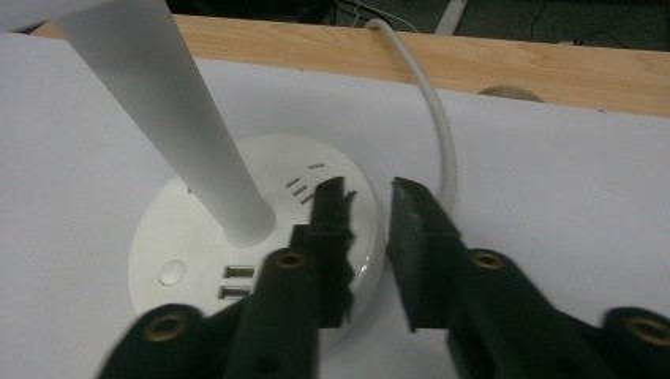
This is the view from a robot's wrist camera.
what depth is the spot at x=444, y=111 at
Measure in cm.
21.7
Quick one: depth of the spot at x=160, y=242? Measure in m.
0.158
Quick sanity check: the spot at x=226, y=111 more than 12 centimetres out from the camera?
Yes.
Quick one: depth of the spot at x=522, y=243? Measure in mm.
165
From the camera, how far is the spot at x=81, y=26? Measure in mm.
73
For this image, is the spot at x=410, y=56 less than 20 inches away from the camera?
Yes.
